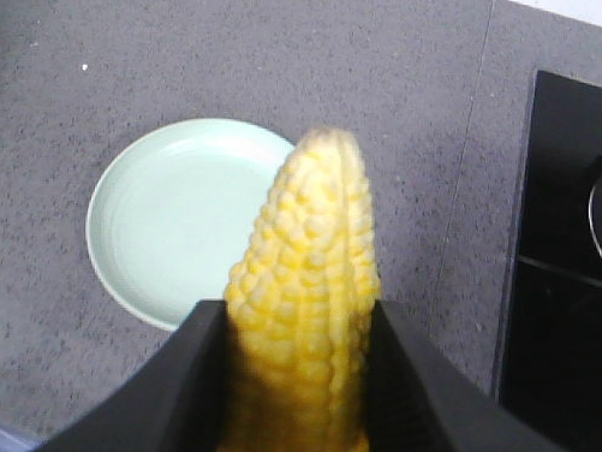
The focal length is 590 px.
range delta the spot at (224, 90) minus the spot at (376, 376) (metres) = 0.49
direct distance the spot at (401, 72)–the spot at (376, 376) (metres) = 0.55
the spot at (459, 42) rearward offset from the spot at (214, 429) (metres) = 0.56
the spot at (401, 72) z-depth (metres) = 0.60
lens-to-spot at (216, 404) distance (metres) = 0.08
line length the spot at (214, 429) to the spot at (459, 42) (metres) = 0.63
